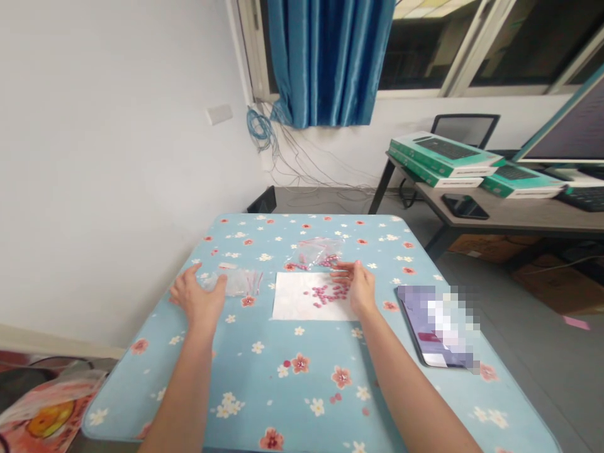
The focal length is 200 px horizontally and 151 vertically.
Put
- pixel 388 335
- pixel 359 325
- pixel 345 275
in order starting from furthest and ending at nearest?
pixel 345 275
pixel 359 325
pixel 388 335

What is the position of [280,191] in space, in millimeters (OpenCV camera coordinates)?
(-234, -512, 2179)

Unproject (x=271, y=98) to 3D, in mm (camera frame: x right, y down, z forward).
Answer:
(-254, -1386, 1643)

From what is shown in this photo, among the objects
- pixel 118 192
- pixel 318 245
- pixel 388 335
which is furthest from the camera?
pixel 118 192

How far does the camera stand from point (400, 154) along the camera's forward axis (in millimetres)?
956

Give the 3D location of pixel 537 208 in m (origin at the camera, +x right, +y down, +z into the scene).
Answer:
(0.652, -0.067, 0.586)

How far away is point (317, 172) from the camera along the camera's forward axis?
2154mm

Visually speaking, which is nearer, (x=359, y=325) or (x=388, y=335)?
(x=388, y=335)

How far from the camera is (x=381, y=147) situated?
1898 millimetres

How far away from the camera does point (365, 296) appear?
0.35 metres

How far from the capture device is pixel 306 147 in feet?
6.34

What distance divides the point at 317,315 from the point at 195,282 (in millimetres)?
233

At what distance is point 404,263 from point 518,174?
0.63 metres

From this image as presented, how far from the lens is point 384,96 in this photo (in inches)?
64.15

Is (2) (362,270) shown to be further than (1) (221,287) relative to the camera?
Yes

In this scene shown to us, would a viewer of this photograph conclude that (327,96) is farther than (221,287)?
Yes

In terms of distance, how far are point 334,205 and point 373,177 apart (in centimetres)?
61.9

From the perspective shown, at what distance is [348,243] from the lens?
54.9 cm

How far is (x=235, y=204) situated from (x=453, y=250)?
1.57 meters

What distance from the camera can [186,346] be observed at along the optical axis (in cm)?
27.3

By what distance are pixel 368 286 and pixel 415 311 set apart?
0.11 meters

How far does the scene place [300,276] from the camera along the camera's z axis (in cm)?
45.0

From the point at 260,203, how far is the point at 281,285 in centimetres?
108.2
